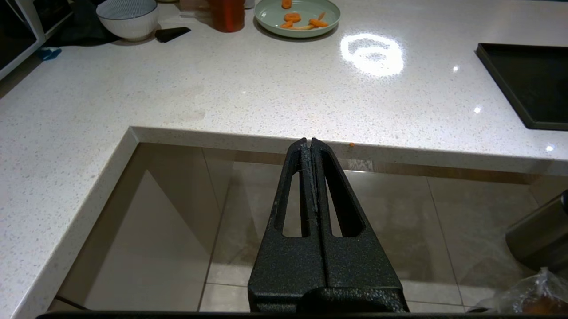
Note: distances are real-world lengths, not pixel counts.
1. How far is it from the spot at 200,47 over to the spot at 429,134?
I get 46.5 centimeters.
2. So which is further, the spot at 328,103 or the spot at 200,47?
The spot at 200,47 is the farther one.
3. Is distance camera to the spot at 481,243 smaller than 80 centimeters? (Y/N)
N
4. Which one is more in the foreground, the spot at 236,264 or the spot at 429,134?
Closer: the spot at 429,134
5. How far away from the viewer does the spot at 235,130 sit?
It's about 44.2 centimeters away.
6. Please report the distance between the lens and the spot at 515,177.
Depth: 147.6 centimeters.
